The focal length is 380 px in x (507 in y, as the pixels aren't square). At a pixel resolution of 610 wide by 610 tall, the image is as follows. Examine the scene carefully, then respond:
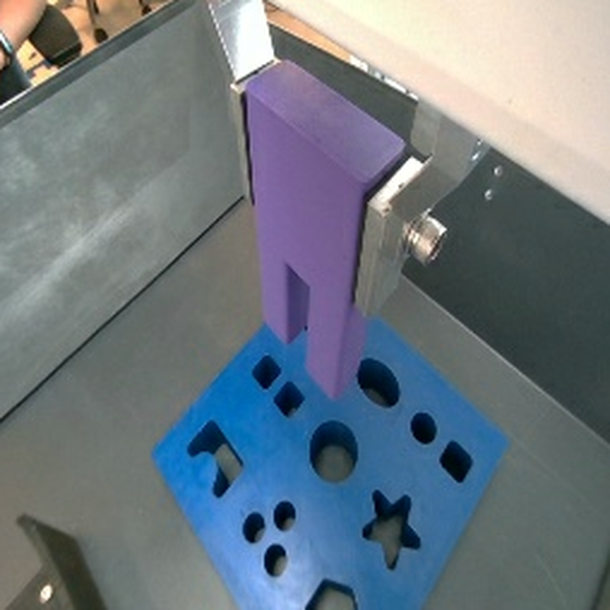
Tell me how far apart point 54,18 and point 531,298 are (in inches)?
39.99

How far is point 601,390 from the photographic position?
0.353 m

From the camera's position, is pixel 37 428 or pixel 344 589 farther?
pixel 37 428

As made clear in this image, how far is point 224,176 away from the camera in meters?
0.539

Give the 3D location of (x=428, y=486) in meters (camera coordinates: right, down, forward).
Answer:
(0.103, 0.114, 0.314)

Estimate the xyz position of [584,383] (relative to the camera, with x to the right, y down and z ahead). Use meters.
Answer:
(0.269, 0.056, 0.362)

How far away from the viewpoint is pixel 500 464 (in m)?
0.365

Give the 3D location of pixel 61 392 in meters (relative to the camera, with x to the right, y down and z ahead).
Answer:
(-0.288, 0.078, 0.433)

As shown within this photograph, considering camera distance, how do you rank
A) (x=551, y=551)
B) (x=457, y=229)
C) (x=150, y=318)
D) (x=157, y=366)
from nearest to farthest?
(x=551, y=551)
(x=457, y=229)
(x=157, y=366)
(x=150, y=318)

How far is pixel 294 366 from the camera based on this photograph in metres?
0.372

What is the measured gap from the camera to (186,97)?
516 millimetres

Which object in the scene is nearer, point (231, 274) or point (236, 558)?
point (236, 558)

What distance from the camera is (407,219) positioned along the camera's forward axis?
0.108m

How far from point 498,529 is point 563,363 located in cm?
13.8

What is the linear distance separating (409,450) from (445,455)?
0.145 feet

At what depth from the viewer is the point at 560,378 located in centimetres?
37.7

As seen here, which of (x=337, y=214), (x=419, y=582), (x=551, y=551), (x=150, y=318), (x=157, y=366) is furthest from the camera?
(x=150, y=318)

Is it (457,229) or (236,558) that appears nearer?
(236,558)

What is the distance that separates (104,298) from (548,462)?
1.686 ft

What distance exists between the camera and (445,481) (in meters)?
0.314

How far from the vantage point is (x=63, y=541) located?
1.103ft

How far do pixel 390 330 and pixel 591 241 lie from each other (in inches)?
6.99

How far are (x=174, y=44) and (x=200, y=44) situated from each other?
0.121 feet
